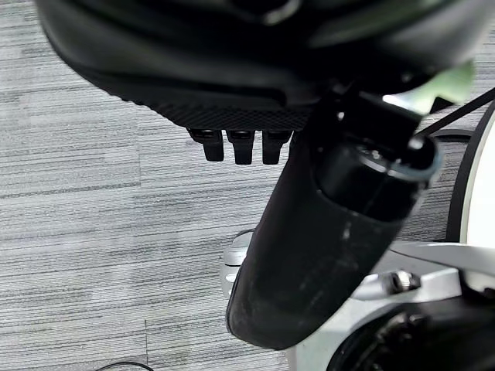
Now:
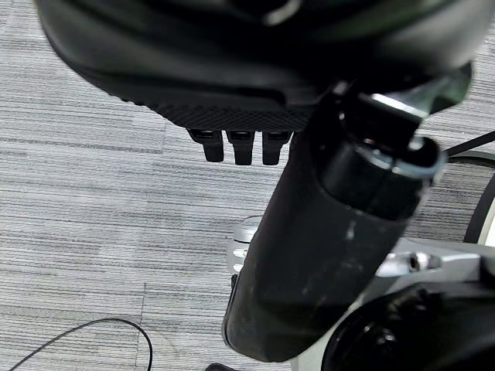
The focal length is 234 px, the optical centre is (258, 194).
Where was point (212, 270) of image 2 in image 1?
[211, 293]
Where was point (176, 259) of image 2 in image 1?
[173, 289]
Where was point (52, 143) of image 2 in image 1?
[26, 194]
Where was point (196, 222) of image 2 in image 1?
[187, 247]
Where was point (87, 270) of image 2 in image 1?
[83, 318]
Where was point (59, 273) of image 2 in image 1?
[55, 327]
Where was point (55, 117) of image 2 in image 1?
[24, 168]
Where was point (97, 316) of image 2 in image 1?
[101, 364]
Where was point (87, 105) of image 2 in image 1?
[56, 150]
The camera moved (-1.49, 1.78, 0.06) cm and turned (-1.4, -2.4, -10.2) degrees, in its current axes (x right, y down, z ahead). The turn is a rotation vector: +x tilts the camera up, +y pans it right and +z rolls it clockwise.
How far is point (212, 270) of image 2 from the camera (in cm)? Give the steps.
In image 1: (211, 293)
Lens distortion: small
With the camera's turn undone = (211, 293) rotated by (1.4, 2.4, 10.2) degrees = (206, 277)
Disparity in y = 277 - 270 = 7 px, too small to triangulate
Depth ≈ 60.4 cm
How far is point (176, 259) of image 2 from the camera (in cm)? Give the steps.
In image 1: (173, 289)
Lens distortion: small
With the camera's turn undone = (173, 289) rotated by (1.4, 2.4, 10.2) degrees = (170, 266)
Disparity in y = 266 - 259 = 7 px, too small to triangulate
Depth ≈ 60.3 cm
